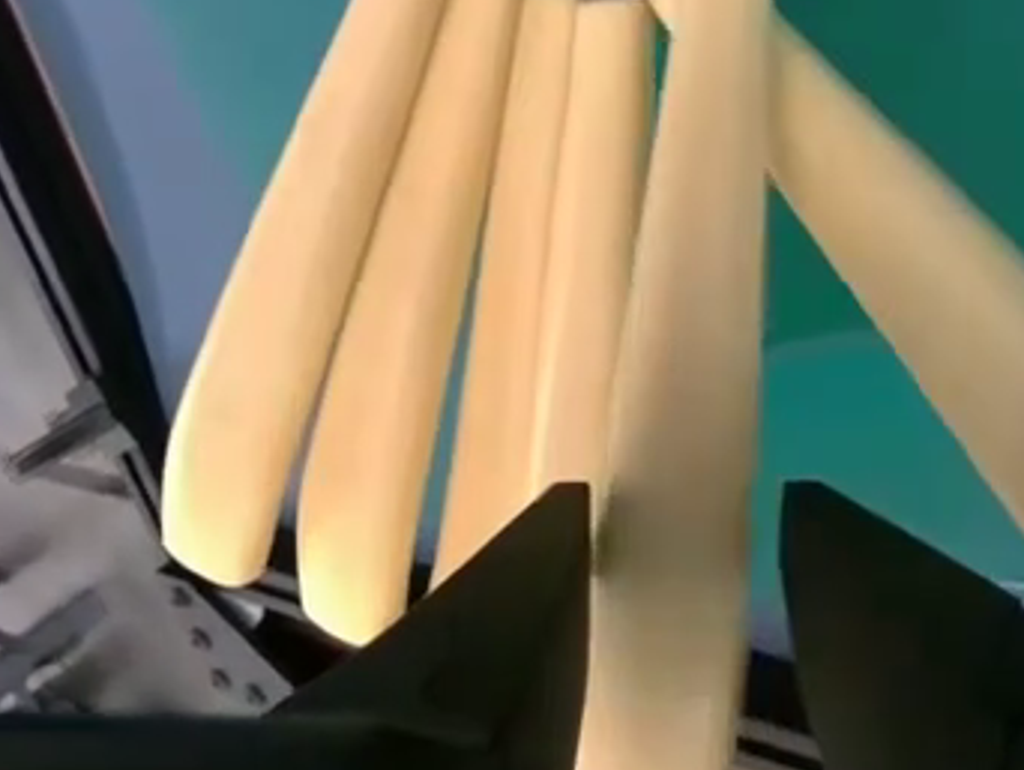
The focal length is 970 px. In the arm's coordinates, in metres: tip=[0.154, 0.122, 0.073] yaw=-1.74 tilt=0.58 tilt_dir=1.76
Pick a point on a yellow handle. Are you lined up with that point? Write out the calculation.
Yellow handle: pixel (660, 564)
Going straight down, the gripper lands at: (682, 521)
Gap right in the picture ≈ 0.003 m
Gap up in the picture ≈ 0.005 m, after correcting for the viewing angle (in raw pixels, the point is below the landing spot)
Picture right, in the arm's axes = (cos(yaw), sin(yaw)) = (cos(-1.74), sin(-1.74)) = (-0.168, -0.986)
Picture up, in the arm's axes = (-sin(yaw), cos(yaw)) = (0.986, -0.168)
Move = gap right × picture right + gap up × picture up = 0.003 × (-0.168, -0.986) + 0.005 × (0.986, -0.168) = (0.004, -0.004) m
Goal = tip + move = (0.154, 0.122) + (0.004, -0.004) = (0.158, 0.118) m
Length of the move = √(0.004² + (-0.004)²) = 0.006 m
Lined up (within 0.02 m)? 0.006 < 0.02, so yes
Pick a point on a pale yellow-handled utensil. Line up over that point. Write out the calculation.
Pale yellow-handled utensil: pixel (675, 405)
Going straight down, the gripper lands at: (682, 521)
Gap right in the picture ≈ 0.000 m
Gap up in the picture ≈ 0.017 m
Picture right, in the arm's axes = (cos(yaw), sin(yaw)) = (cos(-1.74), sin(-1.74)) = (-0.168, -0.986)
Picture up, in the arm's axes = (-sin(yaw), cos(yaw)) = (0.986, -0.168)
Move = gap right × picture right + gap up × picture up = 0.000 × (-0.168, -0.986) + 0.017 × (0.986, -0.168) = (0.017, -0.003) m
Goal = tip + move = (0.154, 0.122) + (0.017, -0.003) = (0.171, 0.119) m
Length of the move = √(0.017² + (-0.003)²) = 0.017 m
Already lined up (within 0.02 m)? 0.017 < 0.02, so yes
